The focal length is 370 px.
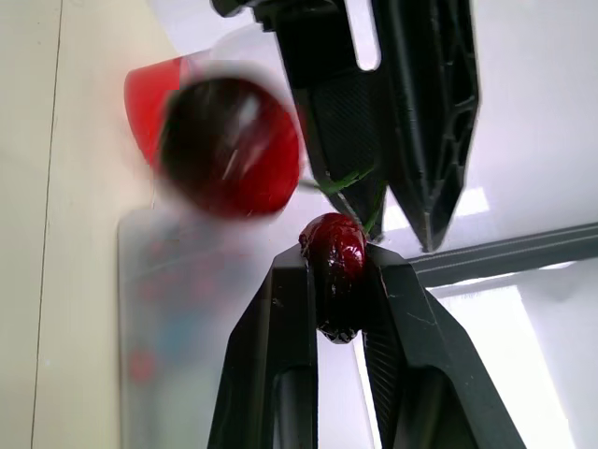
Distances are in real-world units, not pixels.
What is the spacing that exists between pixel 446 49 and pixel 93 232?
368mm

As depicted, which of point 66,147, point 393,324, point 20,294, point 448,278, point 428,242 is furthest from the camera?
point 448,278

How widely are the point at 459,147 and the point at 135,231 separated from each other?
373 mm

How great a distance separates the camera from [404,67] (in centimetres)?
7.7

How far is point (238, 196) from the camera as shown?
7.0 cm

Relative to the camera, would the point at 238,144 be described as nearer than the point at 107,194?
Yes

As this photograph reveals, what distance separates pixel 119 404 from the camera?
1.111ft

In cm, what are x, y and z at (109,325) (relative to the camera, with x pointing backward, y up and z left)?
(-35.1, -9.6, 18.4)

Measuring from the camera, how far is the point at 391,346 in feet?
0.20

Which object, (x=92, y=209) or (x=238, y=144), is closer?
(x=238, y=144)

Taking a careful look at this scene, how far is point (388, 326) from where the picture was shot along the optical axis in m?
0.06

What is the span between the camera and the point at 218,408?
0.06 meters

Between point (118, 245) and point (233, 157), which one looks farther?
point (118, 245)

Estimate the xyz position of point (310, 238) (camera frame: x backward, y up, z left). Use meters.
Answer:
(-0.085, -0.003, -0.003)

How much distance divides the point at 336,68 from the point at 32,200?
0.29 metres

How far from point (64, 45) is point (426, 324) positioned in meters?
0.45

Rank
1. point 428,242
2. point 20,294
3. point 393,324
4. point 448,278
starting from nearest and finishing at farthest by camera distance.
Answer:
point 393,324
point 428,242
point 20,294
point 448,278

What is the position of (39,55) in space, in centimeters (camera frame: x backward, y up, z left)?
(-33.4, 15.7, 24.0)

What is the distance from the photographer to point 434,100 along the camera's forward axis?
0.259 ft

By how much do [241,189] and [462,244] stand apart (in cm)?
68.7

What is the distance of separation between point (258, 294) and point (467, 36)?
0.07 m

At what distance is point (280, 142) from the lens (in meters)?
0.07

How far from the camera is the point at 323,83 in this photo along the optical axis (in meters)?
0.10
